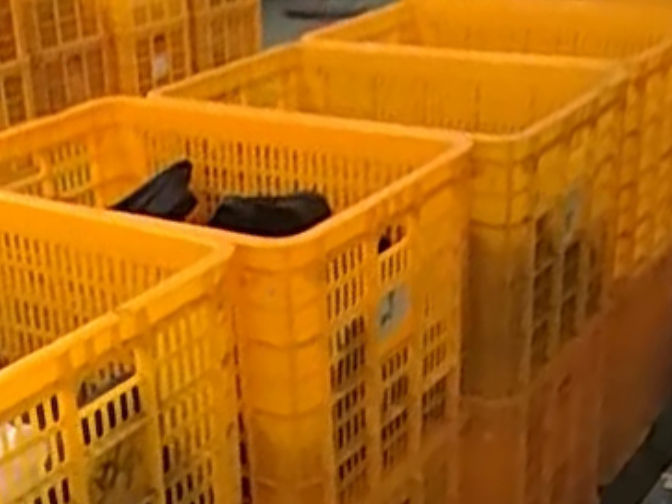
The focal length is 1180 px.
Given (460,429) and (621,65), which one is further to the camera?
(621,65)

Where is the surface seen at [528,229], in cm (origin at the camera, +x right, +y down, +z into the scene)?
(25.9, -2.9, 161.9)

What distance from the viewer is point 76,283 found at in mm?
1372

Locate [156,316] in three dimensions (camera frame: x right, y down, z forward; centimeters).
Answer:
(-16.8, 6.0, 109.1)

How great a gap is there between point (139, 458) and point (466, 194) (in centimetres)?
63.2

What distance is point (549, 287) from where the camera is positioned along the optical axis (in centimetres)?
178.3

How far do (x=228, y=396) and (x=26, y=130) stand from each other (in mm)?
831

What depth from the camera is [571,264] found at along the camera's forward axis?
1828 mm

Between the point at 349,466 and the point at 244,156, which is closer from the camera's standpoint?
the point at 349,466

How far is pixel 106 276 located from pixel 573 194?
0.759m

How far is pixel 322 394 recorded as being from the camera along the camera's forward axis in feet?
4.293

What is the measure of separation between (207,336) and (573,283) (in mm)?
844

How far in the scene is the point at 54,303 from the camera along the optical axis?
1.400 m

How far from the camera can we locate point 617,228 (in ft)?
6.843

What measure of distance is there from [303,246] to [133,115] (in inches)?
28.10

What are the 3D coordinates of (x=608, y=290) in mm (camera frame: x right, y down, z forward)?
(470, 68, 2082)

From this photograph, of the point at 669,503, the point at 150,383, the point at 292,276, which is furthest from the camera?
the point at 669,503

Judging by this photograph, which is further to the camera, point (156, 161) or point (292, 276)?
point (156, 161)

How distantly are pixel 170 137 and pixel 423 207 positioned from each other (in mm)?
539

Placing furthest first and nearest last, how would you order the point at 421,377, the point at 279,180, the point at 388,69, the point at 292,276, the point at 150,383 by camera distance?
the point at 388,69
the point at 279,180
the point at 421,377
the point at 292,276
the point at 150,383

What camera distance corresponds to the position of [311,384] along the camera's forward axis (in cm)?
129.5

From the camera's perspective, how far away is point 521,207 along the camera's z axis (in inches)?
63.96

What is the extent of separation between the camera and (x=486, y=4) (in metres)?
2.721
